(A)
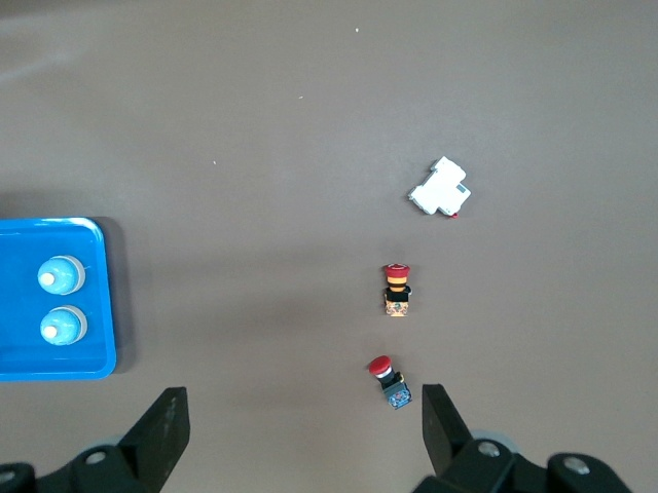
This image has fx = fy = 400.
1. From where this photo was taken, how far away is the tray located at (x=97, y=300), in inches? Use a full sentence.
In this image, the depth of the tray located at (x=97, y=300) is roughly 25.7 inches.
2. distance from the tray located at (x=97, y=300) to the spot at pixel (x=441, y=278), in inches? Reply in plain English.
Straight-line distance, the tray located at (x=97, y=300) to the spot at pixel (x=441, y=278): 22.1 inches.
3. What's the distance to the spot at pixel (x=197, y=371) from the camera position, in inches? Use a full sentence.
The spot at pixel (x=197, y=371) is at a depth of 26.2 inches.
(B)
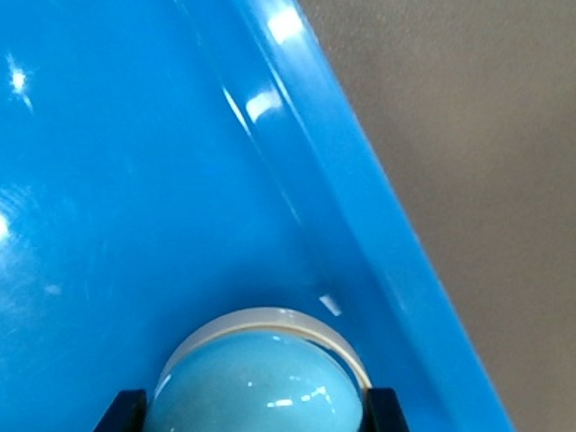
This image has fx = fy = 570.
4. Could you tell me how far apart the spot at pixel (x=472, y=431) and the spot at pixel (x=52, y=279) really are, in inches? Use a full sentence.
As the crow flies, the spot at pixel (x=472, y=431) to the spot at pixel (x=52, y=279) is 5.0 inches.
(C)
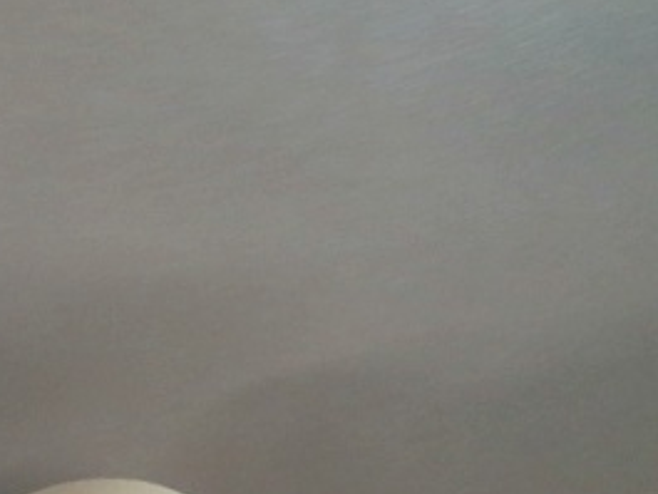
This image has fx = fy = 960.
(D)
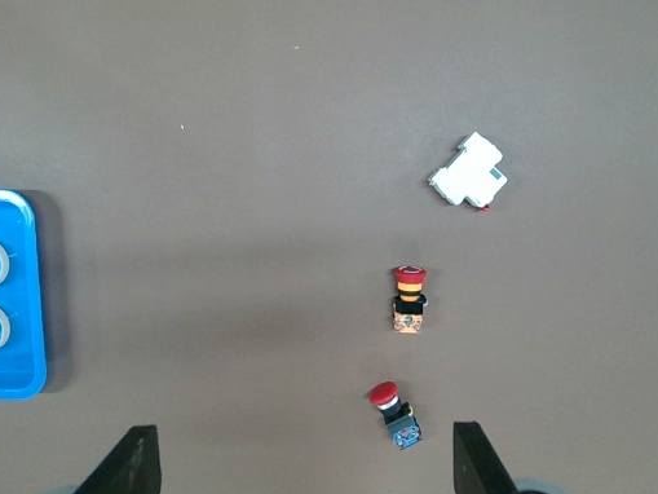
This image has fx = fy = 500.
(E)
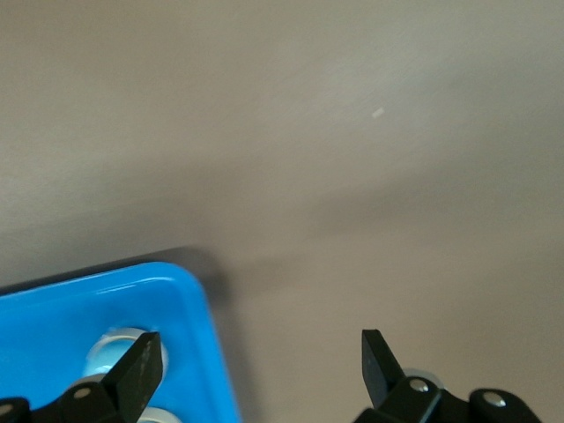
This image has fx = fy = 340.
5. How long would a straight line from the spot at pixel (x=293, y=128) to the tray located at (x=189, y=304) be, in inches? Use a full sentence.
Between the spot at pixel (x=293, y=128) and the tray located at (x=189, y=304), the distance is 6.6 inches.
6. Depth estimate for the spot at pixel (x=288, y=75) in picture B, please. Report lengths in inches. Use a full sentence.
The camera sees the spot at pixel (x=288, y=75) in picture B at a depth of 5.6 inches.
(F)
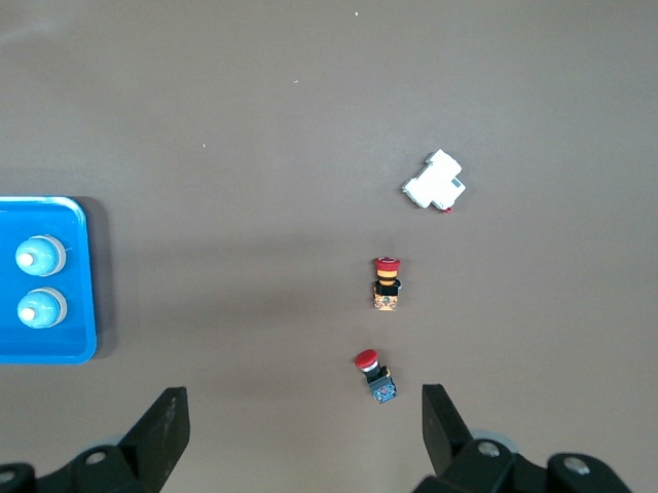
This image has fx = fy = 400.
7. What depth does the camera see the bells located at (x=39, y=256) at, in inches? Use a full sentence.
The distance between the lens and the bells located at (x=39, y=256) is 23.0 inches.
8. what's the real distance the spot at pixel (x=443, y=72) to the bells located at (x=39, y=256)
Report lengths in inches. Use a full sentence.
Going straight from the spot at pixel (x=443, y=72) to the bells located at (x=39, y=256) covers 25.8 inches.
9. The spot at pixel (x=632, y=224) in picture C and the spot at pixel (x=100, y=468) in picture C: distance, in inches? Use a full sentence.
In the real scene, the spot at pixel (x=632, y=224) in picture C and the spot at pixel (x=100, y=468) in picture C are separated by 5.4 inches, point to point.
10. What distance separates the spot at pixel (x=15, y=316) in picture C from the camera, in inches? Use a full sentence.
The camera sees the spot at pixel (x=15, y=316) in picture C at a depth of 8.5 inches.
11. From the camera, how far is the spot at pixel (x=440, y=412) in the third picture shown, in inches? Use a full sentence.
The z-distance from the camera to the spot at pixel (x=440, y=412) in the third picture shown is 9.2 inches.
